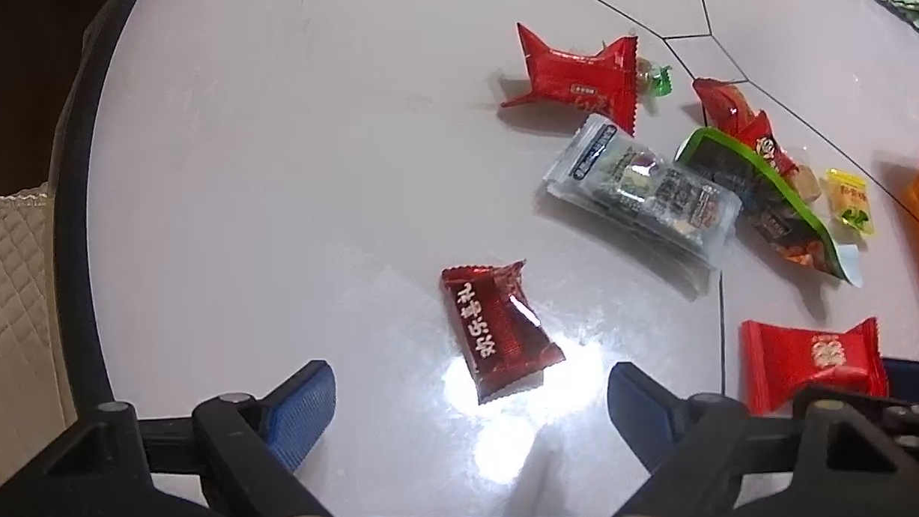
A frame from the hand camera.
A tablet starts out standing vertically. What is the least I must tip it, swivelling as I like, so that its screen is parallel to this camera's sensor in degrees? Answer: 62
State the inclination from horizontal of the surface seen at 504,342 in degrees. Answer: 16
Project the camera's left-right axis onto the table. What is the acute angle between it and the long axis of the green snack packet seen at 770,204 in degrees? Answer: 41
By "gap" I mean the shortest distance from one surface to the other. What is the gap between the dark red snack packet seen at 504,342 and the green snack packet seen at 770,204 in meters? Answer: 0.094
